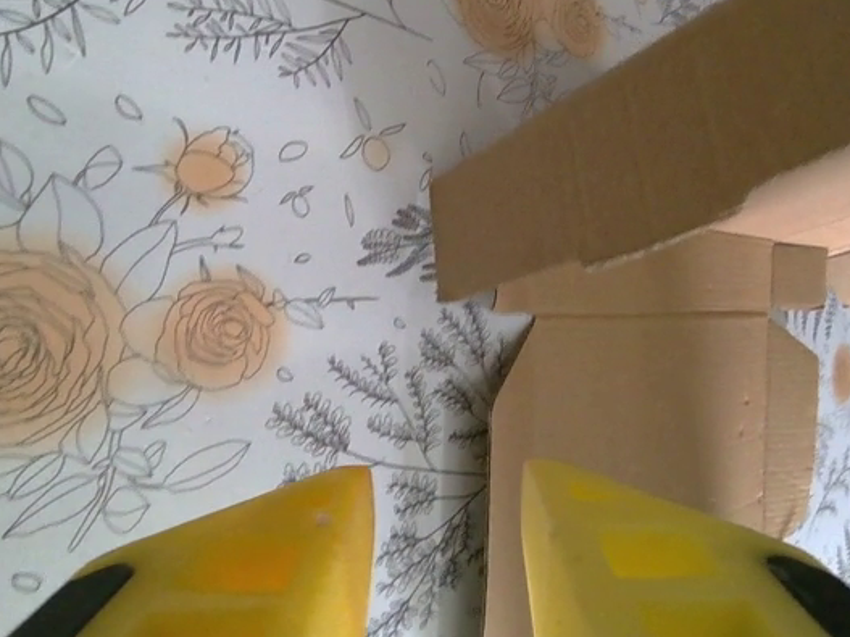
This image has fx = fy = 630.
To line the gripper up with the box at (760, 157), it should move 2 in right and 2 in up.
